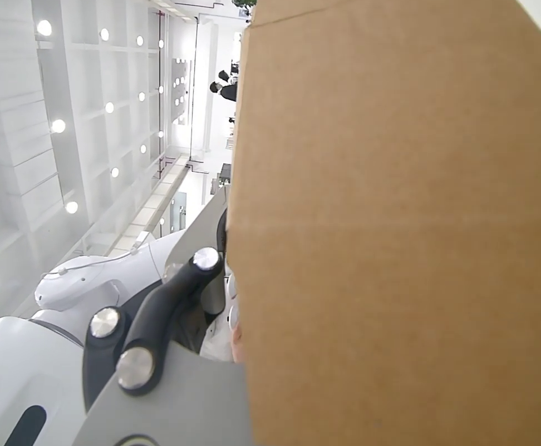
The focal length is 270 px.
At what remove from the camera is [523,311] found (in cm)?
4.9

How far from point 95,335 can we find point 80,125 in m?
5.159

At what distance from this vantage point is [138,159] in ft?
18.079

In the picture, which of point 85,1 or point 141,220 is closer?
point 85,1

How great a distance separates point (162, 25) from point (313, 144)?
684.8cm

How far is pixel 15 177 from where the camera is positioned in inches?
124.78

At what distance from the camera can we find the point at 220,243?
9.1 centimetres

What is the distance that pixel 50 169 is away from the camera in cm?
363.7

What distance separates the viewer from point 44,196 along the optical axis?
365.3 cm

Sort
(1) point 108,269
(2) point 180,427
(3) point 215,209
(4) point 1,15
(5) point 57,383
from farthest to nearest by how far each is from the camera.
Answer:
(4) point 1,15
(1) point 108,269
(5) point 57,383
(3) point 215,209
(2) point 180,427

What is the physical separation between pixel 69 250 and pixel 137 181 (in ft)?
6.599

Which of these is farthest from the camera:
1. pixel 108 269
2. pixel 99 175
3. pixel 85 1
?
pixel 99 175

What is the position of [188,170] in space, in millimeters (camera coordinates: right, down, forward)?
(-1770, -1167, 5619)

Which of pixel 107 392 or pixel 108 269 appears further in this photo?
pixel 108 269

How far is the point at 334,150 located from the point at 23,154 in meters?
4.696

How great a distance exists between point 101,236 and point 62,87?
2708 millimetres

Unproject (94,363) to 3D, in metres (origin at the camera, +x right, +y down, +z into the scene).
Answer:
(-0.043, 0.035, 0.065)

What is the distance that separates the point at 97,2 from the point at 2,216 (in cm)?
356.5

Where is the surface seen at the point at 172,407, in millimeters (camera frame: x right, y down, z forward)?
(-20, 37, 57)

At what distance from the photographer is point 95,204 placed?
4.712m

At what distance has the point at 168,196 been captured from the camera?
18.716 ft

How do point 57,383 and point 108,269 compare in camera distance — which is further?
point 108,269

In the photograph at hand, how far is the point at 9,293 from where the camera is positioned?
11.265 feet
